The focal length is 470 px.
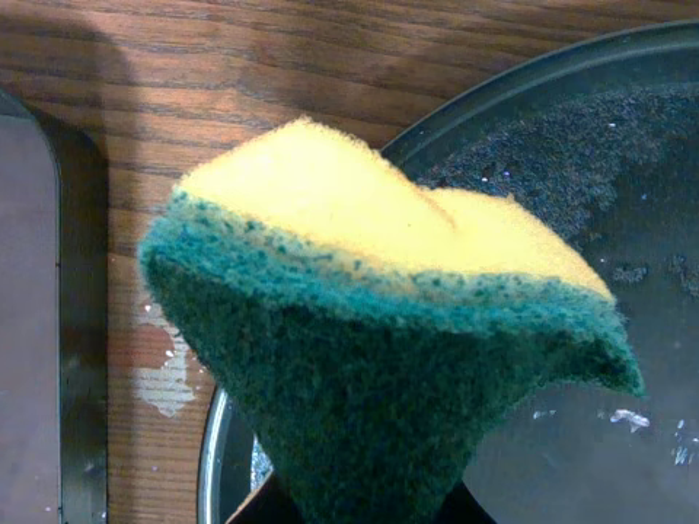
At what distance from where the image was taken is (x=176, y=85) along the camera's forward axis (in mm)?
165

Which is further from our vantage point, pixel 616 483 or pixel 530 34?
pixel 616 483

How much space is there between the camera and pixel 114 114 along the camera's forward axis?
0.167 m

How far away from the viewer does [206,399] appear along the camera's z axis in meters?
0.189

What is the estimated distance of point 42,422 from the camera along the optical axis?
187 mm

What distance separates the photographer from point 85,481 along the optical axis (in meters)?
0.166

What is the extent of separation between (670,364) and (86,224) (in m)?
0.217

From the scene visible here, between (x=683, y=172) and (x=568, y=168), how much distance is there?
42 millimetres

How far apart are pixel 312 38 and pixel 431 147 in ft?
0.184

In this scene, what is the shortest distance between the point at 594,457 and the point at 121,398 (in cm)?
19.1

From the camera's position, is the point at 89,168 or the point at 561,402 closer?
the point at 89,168

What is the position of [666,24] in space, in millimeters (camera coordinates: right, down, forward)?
(107, -81, 155)

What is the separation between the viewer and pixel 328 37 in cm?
16.3

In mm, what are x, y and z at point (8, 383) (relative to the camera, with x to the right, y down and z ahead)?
(-131, 47, 183)

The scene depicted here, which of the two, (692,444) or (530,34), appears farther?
(692,444)

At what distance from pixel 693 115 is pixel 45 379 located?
25.7 cm

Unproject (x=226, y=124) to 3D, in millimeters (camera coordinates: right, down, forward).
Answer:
(-43, -49, 168)

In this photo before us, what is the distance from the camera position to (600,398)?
183 mm

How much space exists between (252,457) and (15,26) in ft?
0.561

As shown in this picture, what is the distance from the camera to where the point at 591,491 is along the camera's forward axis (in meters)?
0.190

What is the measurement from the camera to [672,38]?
15.2 centimetres
